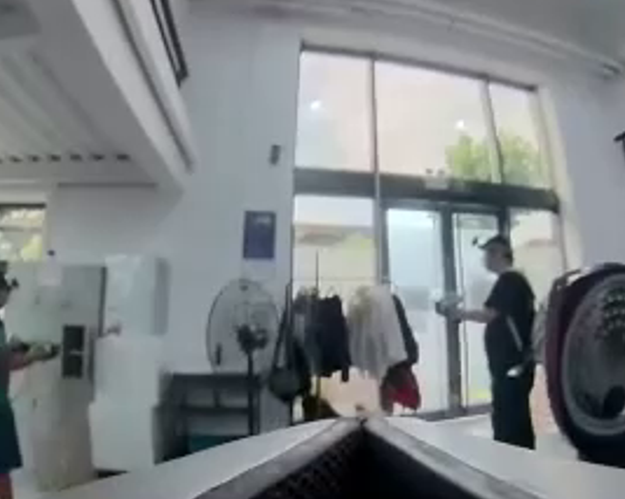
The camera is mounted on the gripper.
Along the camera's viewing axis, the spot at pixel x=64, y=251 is 302 cm out.
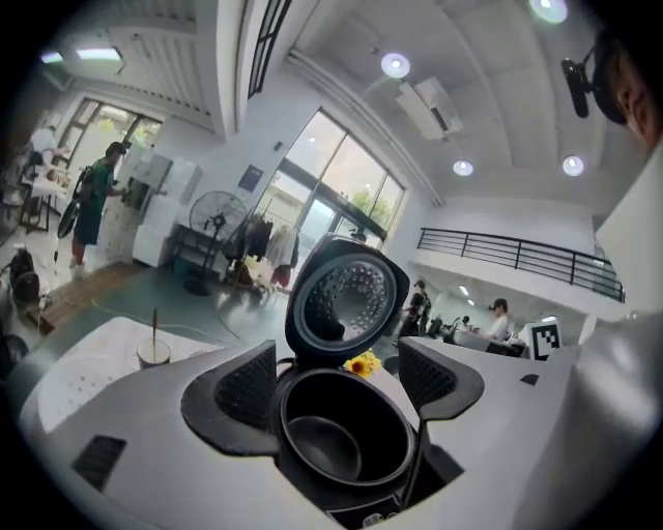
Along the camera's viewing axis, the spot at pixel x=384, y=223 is 466 cm out.
